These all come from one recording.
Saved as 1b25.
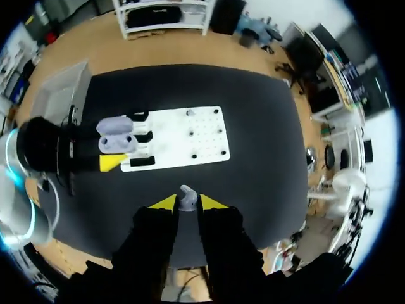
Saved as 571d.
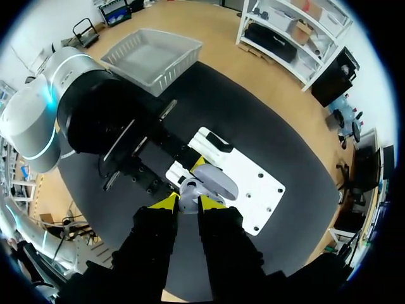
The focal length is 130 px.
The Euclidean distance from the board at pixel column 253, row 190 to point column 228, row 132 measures 16.7 centimetres.
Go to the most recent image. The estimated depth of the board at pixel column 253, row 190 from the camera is 30.4 centimetres.
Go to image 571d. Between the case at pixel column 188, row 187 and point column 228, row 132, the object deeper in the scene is point column 228, row 132.
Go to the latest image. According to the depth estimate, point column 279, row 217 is 28.7 centimetres from the camera.
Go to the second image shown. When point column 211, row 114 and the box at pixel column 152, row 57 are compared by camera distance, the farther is the box at pixel column 152, row 57.
